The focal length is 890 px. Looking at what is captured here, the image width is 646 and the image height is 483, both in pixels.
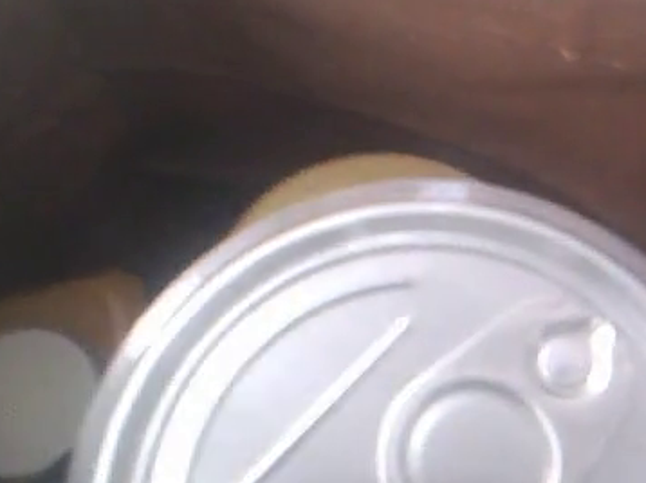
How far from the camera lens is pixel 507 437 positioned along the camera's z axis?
0.089 metres

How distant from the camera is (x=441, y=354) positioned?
0.303 feet

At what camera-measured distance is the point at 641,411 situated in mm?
89

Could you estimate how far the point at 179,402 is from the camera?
0.093 meters

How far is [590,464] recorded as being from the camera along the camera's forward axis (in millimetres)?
87

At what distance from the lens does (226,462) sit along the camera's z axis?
0.091 metres

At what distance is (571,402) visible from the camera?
0.090 m

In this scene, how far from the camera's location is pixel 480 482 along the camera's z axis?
8.7 cm

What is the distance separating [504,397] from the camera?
90 mm
